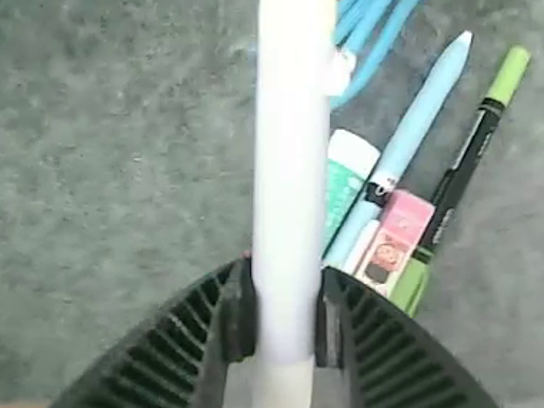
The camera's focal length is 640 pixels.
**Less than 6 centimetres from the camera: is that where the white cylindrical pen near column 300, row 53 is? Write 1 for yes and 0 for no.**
0

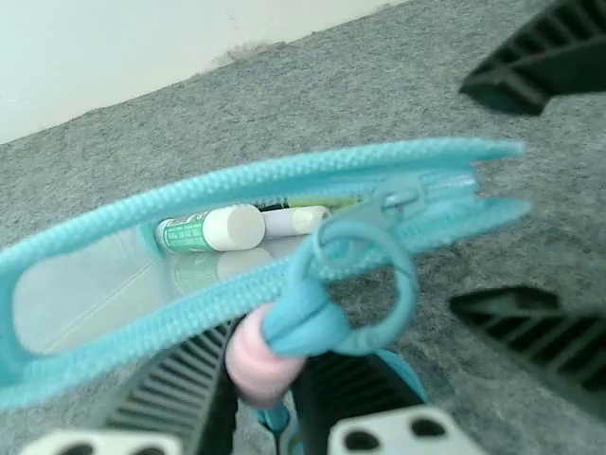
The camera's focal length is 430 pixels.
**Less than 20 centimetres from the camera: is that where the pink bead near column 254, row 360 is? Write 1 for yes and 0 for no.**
1

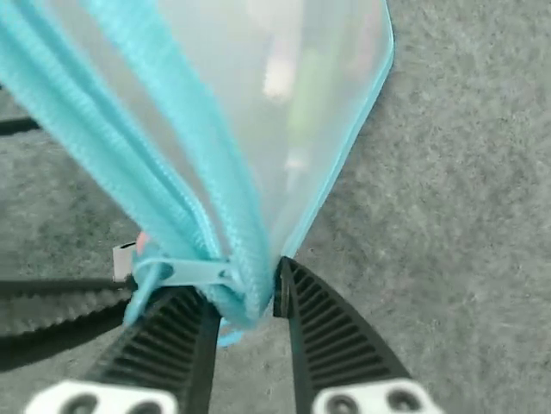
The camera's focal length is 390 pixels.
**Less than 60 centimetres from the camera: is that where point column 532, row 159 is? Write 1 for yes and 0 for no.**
1

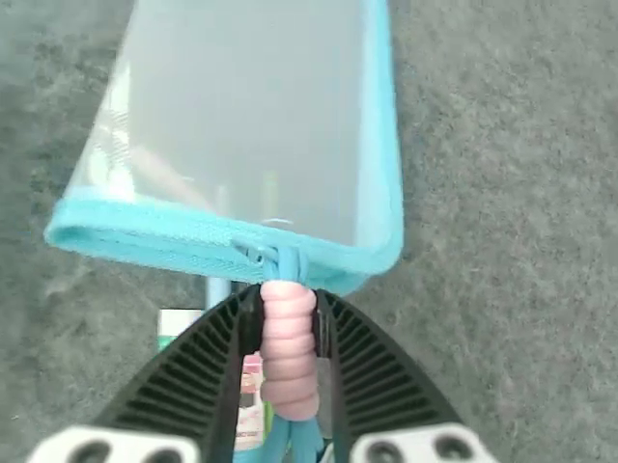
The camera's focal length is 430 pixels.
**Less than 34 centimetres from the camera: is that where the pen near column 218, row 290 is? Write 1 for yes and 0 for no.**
1

